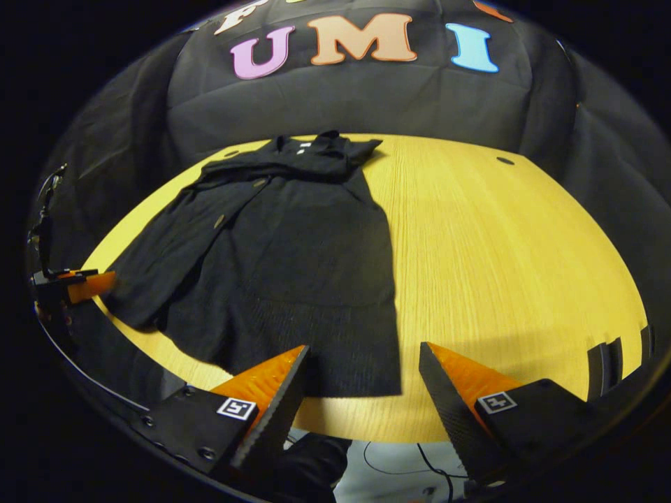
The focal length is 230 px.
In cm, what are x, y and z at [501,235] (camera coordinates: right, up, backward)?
(20.7, 3.0, -23.6)

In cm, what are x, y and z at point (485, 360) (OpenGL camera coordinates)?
(11.0, -9.0, -12.5)

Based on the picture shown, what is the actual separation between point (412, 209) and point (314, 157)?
0.194m

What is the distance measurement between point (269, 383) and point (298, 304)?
0.094 metres

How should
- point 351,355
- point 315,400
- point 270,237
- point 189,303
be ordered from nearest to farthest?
point 315,400 → point 351,355 → point 189,303 → point 270,237

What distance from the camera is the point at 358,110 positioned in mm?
670

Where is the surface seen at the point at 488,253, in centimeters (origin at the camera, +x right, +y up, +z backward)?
(16.5, 0.1, -21.3)

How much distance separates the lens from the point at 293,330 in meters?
0.165

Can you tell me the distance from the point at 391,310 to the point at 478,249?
0.441 ft

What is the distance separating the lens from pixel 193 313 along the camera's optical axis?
0.586ft

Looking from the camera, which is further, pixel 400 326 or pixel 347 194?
pixel 347 194

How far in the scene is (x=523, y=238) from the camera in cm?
22.8

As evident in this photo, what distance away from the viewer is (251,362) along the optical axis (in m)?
0.145

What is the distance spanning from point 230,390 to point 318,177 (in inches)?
13.19

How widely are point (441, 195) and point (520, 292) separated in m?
0.212

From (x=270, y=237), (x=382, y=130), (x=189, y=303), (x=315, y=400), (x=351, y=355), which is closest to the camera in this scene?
(x=315, y=400)

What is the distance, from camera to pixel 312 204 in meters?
0.301

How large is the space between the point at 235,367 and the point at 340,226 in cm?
19.4

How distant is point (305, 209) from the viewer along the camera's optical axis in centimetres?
29.2

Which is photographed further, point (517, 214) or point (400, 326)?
point (517, 214)

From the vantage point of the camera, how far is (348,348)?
0.496 feet

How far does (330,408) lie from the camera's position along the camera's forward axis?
0.385 ft

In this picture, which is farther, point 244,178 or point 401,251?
point 244,178
